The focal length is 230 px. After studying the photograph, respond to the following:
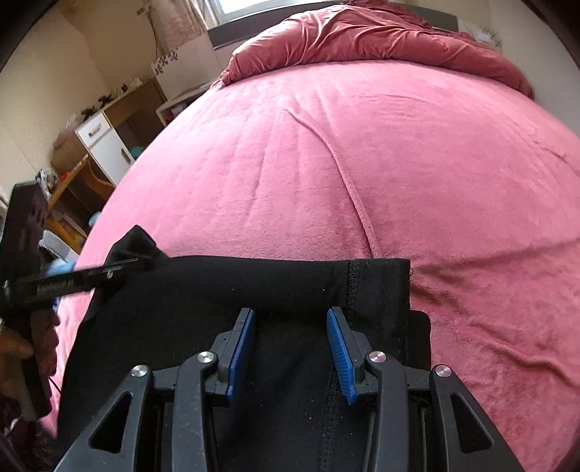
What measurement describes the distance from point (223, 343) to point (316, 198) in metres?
0.149

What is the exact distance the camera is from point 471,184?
6.86 inches

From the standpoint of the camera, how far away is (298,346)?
0.131m

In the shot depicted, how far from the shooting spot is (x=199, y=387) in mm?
57

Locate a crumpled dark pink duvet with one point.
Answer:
(366, 37)

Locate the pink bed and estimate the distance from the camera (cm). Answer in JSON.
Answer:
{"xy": [366, 162], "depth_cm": 22.1}

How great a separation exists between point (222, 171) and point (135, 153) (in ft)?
5.721

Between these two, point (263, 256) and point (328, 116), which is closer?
point (263, 256)

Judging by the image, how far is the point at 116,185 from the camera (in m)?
1.146

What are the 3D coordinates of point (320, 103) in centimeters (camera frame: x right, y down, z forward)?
(5.4, -23.7, 36.0)

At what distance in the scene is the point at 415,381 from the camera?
0.060 meters

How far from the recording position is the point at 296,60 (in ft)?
2.287

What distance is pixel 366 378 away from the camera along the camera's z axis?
66mm

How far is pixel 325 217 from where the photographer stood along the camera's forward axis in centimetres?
18.7

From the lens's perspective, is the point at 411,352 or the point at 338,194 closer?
the point at 411,352

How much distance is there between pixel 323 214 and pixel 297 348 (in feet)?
0.353

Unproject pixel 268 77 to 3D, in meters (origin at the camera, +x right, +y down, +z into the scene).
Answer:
(-0.070, -0.555, 0.658)

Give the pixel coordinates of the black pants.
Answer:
(284, 281)

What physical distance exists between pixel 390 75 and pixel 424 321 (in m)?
0.632

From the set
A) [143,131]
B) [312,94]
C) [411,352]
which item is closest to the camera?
[411,352]
